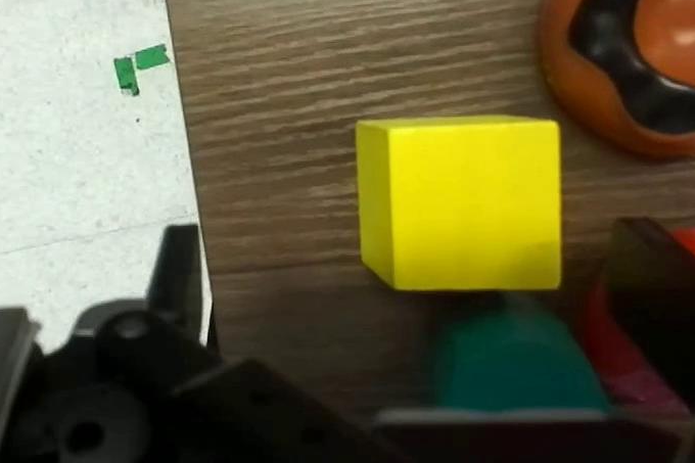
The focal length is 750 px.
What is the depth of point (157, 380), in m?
0.10
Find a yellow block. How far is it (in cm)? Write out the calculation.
Pixel: (457, 172)
Opposite edges: (359, 206), (559, 201)
Apparent size = sqrt((559 - 359)**2 + (206 - 201)**2) = 200 px
Real size ~ 5.0 cm
Distance = focal length * real size / apparent size = 750 * 5.0 / 200 = 18.8 cm
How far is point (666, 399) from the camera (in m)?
0.18
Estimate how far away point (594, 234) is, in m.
0.20
